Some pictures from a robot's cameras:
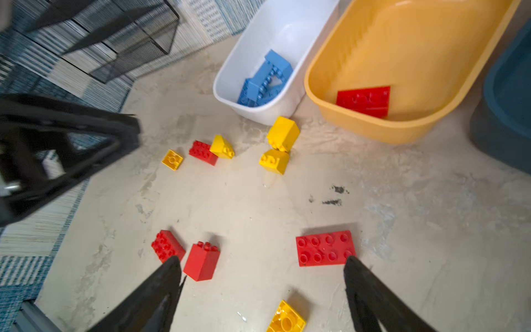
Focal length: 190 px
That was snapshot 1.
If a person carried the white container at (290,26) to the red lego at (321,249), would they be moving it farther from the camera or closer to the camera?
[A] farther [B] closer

B

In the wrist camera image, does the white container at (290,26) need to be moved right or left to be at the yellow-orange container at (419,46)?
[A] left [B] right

B

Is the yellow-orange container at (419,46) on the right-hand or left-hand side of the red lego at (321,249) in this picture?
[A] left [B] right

B

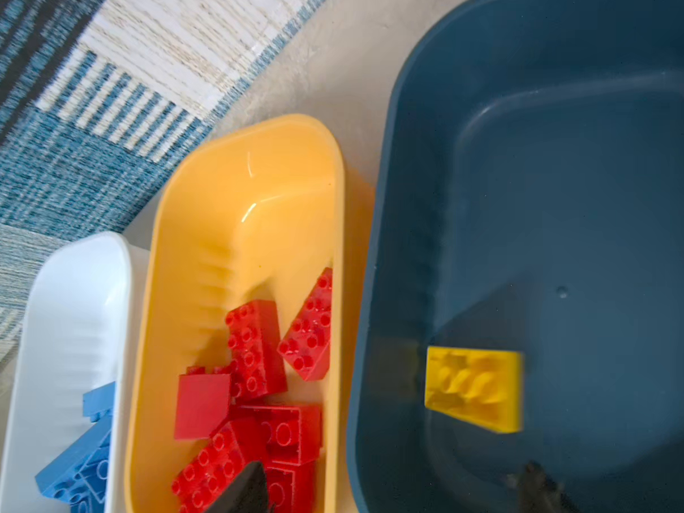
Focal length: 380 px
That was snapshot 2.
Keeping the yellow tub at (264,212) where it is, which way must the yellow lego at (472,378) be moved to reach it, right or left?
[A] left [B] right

A

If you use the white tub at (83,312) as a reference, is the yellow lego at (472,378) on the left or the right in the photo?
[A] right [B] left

A

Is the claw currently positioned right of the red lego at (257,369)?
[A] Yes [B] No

A

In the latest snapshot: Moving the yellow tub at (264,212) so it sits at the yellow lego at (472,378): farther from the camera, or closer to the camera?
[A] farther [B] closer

B

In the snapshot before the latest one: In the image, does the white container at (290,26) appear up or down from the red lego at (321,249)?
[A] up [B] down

A

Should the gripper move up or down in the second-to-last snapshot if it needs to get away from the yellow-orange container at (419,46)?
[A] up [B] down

B

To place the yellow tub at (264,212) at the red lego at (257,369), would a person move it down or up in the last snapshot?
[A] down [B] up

A

